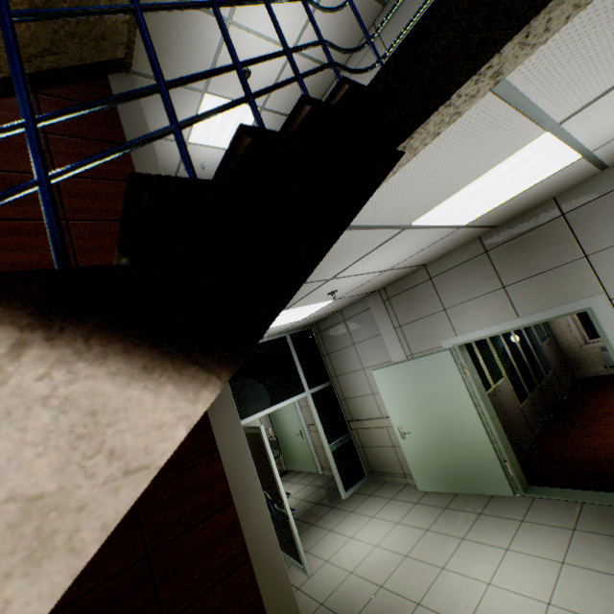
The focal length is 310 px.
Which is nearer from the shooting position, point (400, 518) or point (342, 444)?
point (400, 518)

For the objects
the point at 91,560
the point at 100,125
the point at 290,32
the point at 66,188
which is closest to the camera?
the point at 91,560

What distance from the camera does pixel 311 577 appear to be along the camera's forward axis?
13.0ft

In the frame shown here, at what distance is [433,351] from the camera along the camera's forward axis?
464cm

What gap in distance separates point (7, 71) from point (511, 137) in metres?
4.22

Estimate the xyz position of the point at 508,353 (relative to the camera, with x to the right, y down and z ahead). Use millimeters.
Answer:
(3741, 862, 5688)

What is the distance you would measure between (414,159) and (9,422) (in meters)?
1.65

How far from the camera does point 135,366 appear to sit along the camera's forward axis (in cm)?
44

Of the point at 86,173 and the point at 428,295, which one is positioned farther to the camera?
the point at 428,295

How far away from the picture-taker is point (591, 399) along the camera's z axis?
599cm

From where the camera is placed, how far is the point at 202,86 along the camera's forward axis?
4.46 m

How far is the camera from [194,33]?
3.78 m

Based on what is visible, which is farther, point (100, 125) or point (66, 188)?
point (100, 125)

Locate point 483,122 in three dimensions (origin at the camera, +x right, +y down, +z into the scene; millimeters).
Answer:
(788, -827, 1374)

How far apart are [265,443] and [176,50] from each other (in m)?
5.28

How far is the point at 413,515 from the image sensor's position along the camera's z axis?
4434 mm

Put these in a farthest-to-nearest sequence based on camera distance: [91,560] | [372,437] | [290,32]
[372,437] → [290,32] → [91,560]

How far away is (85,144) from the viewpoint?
328cm

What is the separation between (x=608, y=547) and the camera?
288 centimetres

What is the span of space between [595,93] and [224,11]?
13.4ft

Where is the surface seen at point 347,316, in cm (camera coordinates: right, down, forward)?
(78, 17, 585)

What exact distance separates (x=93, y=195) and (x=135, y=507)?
2947 mm

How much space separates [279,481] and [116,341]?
4.43 metres
